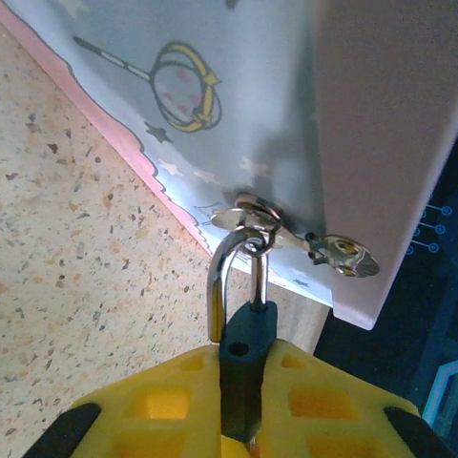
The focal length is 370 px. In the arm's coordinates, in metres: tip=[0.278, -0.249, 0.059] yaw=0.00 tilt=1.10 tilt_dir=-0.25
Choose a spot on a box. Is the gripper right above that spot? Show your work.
Box: at (217, 86)
Where the gripper would land: (97, 294)
Offset right in the picture ≈ 0.000 m
Offset up in the picture ≈ 0.069 m
Picture right, in the arm's axes = (cos(yaw), sin(yaw)) = (cos(0.00), sin(0.00)) = (1.000, 0.000)
Picture up, in the arm's axes = (-sin(yaw), cos(yaw)) = (0.000, 1.000)
Move = offset right × picture right + offset up × picture up = 0.000 × (1.000, 0.000) + 0.069 × (0.000, 1.000) = (0.000, 0.069) m
Target = tip + move = (0.278, -0.249) + (0.000, 0.069) = (0.278, -0.180) m
Distance to move = √(0.000² + 0.069²) = 0.069 m
Lined up (within 0.02 m)? 0.069 ≥ 0.02, so no
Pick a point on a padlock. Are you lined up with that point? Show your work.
Padlock: at (245, 334)
Where the gripper would land: (97, 294)
Offset right in the picture ≈ 0.001 m
Offset up in the picture ≈ 0.013 m, after correcting for the viewing angle (in raw pixels, the point is below the landing spot)
Picture right, in the arm's axes = (cos(yaw), sin(yaw)) = (cos(0.00), sin(0.00)) = (1.000, 0.000)
Picture up, in the arm's axes = (-sin(yaw), cos(yaw)) = (0.000, 1.000)
Move = offset right × picture right + offset up × picture up = 0.001 × (1.000, 0.000) + 0.013 × (0.000, 1.000) = (0.001, 0.013) m
Target = tip + move = (0.278, -0.249) + (0.001, 0.013) = (0.279, -0.236) m
Distance to move = √(0.001² + 0.013²) = 0.013 m
Lined up (within 0.02 m)? 0.013 < 0.02, so yes
